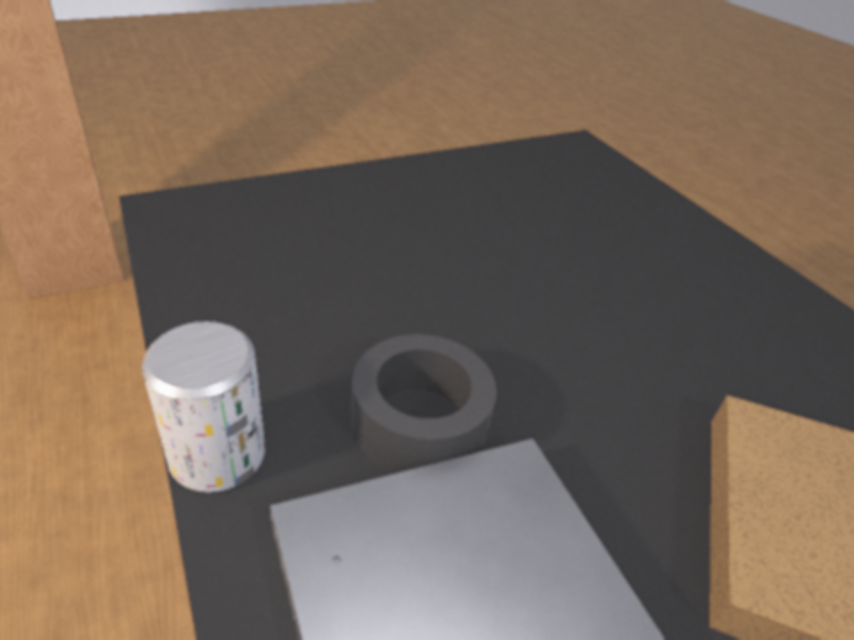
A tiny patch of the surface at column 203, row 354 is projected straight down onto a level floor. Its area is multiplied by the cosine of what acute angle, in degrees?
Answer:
0
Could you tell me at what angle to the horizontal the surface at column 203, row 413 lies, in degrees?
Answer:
90
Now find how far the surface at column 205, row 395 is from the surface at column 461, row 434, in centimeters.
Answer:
19
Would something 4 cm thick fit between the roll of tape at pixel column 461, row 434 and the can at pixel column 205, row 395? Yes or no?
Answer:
Yes
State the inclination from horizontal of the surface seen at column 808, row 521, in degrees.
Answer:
0
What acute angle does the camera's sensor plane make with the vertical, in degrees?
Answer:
40
